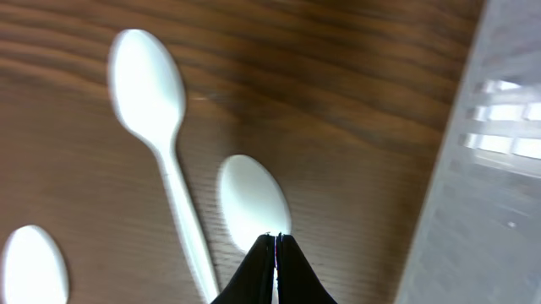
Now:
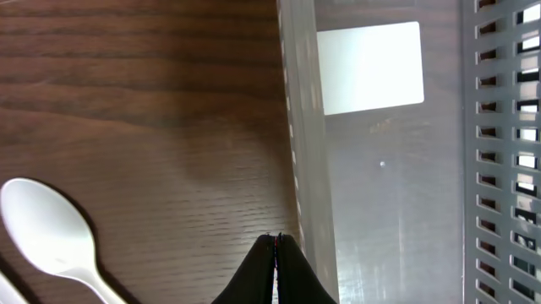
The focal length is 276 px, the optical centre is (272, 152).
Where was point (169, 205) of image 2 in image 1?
[358, 220]
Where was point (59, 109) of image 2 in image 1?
[299, 106]
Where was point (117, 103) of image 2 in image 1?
[350, 116]
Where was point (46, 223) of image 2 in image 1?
[251, 203]
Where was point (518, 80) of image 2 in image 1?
out of view
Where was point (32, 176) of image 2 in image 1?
[253, 158]
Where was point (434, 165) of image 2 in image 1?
out of view
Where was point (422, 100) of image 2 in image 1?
out of view
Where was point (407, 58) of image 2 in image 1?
out of view
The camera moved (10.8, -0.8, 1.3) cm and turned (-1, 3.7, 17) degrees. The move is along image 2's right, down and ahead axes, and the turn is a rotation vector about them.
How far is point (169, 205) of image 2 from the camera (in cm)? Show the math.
In image 1: (358, 220)
Lens distortion: small
With the camera's turn undone = (358, 220) rotated by (1, -3.7, -17) degrees = (354, 189)
Shift in x = 354 - 169 = 185 px
Pixels from centre = 354 - 272 = 82 px
Depth = (focal length · move right - pixels from centre · move ahead) / shift = (276 · 10.8 - 82 · 1.3) / 185 = (2980.8 - 106.6) / 185 = 2874.2 / 185 = 15.5 cm
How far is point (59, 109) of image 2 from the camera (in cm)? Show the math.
In image 1: (299, 106)
Lens distortion: small
With the camera's turn undone = (299, 106) rotated by (1, -3.7, -17) degrees = (266, 98)
Shift in x = 266 - 59 = 207 px
Pixels from centre = 266 - 272 = -6 px
Depth = (focal length · move right - pixels from centre · move ahead) / shift = (276 · 10.8 - (-6) · 1.3) / 207 = (2980.8 - (-7.8)) / 207 = 2988.6 / 207 = 14.4 cm
